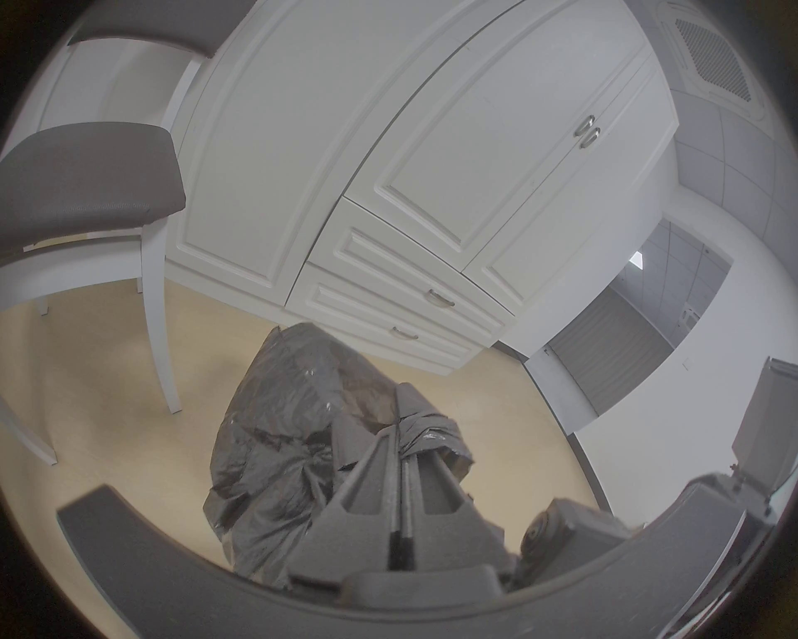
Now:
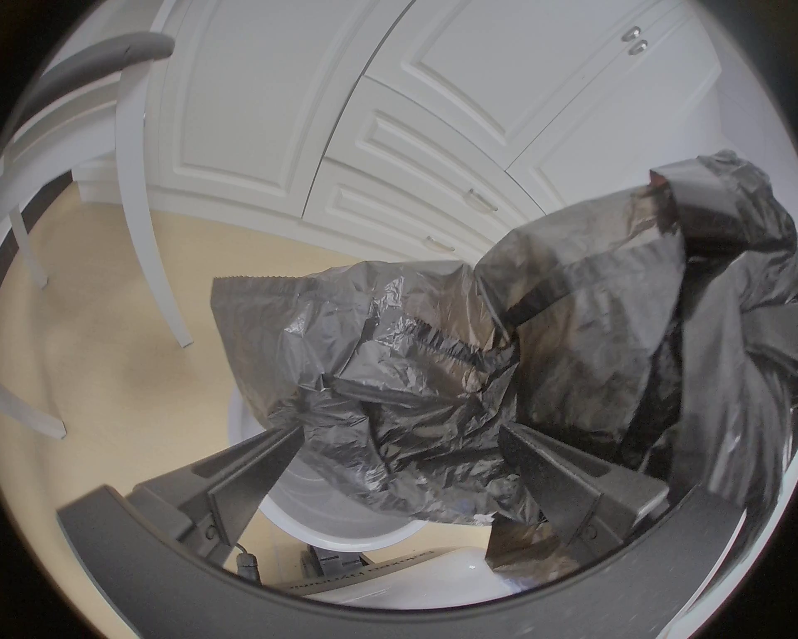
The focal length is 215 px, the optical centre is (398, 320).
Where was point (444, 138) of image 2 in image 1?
[407, 250]
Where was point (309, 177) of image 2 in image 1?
[293, 275]
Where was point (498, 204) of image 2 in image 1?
[455, 300]
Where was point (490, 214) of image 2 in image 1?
[448, 308]
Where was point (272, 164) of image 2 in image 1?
[263, 261]
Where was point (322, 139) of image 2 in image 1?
[306, 246]
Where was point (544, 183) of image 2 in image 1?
[496, 278]
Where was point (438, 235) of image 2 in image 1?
[403, 326]
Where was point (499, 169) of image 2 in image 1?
[454, 272]
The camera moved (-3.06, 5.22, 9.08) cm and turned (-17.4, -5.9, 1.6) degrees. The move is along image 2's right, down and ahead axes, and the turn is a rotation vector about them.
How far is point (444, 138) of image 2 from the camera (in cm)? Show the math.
Same point in image 1: (407, 250)
Lens distortion: too large to triangulate
Depth ~ 37.2 cm
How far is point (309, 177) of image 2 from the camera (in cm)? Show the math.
Same point in image 1: (293, 275)
Lens distortion: too large to triangulate
Depth ~ 41.5 cm
